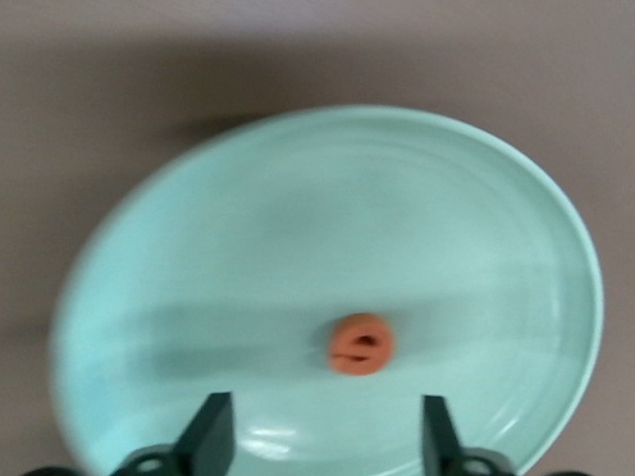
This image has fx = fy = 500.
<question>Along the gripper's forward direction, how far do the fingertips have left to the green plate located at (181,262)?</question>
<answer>0.013 m</answer>
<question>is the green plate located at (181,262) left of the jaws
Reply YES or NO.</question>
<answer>YES</answer>
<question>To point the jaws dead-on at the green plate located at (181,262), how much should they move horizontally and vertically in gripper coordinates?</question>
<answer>0.052 m left / 0.050 m up</answer>
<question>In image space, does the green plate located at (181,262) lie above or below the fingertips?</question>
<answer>above</answer>
